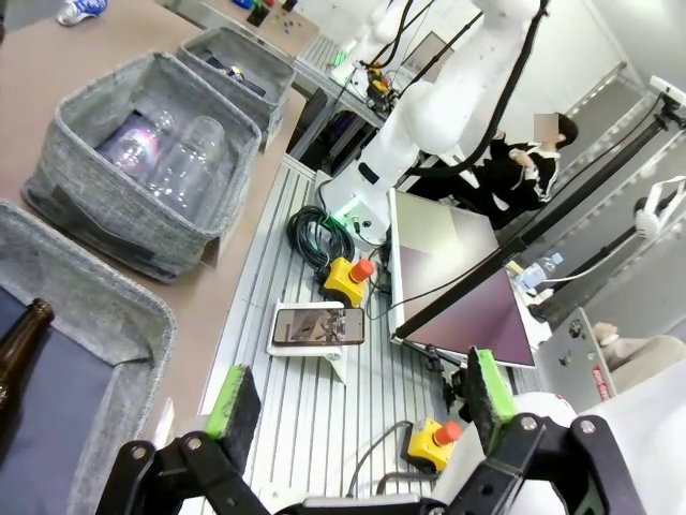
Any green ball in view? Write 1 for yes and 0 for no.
0
